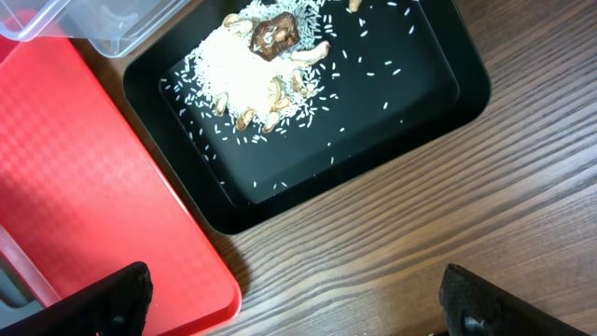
What's the distance to point [395, 54] from the camera position?
Options: 0.256 metres | 0.154 metres | 0.093 metres
0.256 metres
What's the distance from my viewpoint to point [57, 318]?
Options: 0.060 metres | 0.041 metres
0.060 metres
Give me the range from the camera to point [217, 85].
Options: 0.294 metres | 0.080 metres | 0.042 metres | 0.153 metres
0.294 metres
